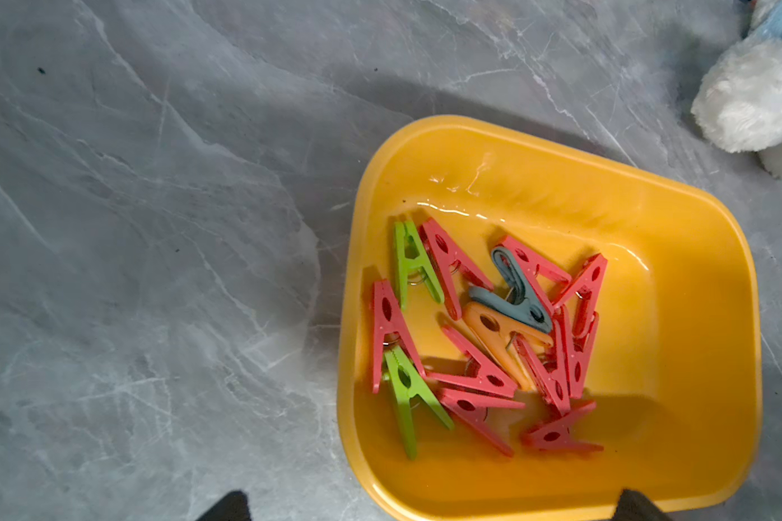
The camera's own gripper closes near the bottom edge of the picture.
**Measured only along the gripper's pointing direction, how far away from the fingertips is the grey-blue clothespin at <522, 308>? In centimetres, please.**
About 13.6 centimetres along the axis.

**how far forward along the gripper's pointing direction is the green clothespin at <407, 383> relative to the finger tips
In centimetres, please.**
10.0 centimetres.

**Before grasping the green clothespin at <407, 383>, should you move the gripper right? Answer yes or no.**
No.

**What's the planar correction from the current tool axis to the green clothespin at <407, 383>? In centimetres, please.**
It's 1.8 centimetres left and 4.3 centimetres down.

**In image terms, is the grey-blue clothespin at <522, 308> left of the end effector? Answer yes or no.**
No.

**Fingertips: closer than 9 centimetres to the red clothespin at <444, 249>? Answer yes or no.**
No.

